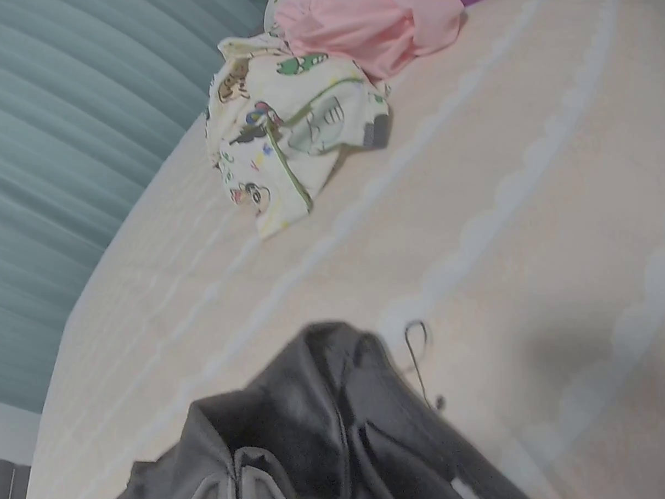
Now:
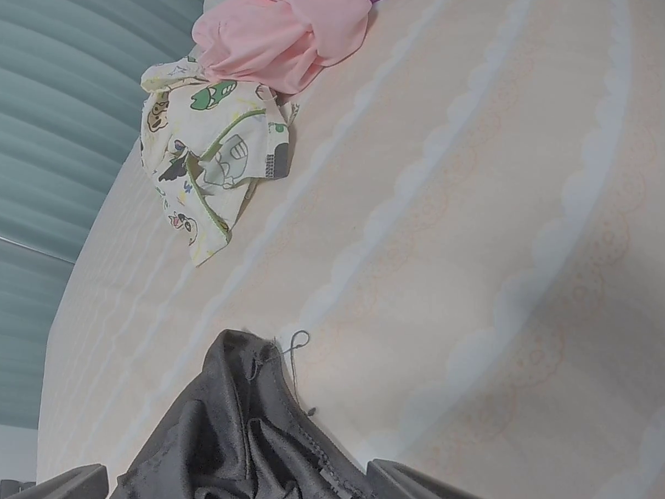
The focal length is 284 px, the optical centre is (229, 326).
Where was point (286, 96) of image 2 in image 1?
[376, 79]
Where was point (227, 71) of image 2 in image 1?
[319, 43]
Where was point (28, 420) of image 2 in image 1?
[33, 404]
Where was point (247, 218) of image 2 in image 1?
[335, 188]
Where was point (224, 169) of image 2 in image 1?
[313, 134]
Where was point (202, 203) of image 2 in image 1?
[283, 167]
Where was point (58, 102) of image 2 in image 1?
[109, 90]
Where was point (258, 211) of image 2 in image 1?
[350, 180]
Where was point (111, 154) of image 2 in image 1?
[153, 148]
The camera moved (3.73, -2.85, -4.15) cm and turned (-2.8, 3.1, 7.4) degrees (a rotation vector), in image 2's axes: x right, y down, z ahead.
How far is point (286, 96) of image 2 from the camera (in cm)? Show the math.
Match in image 1: (376, 79)
Lens distortion: too large to triangulate
Depth: about 23.2 cm
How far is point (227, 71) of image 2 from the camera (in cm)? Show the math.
Match in image 1: (319, 43)
Lens distortion: too large to triangulate
Depth: about 21.0 cm
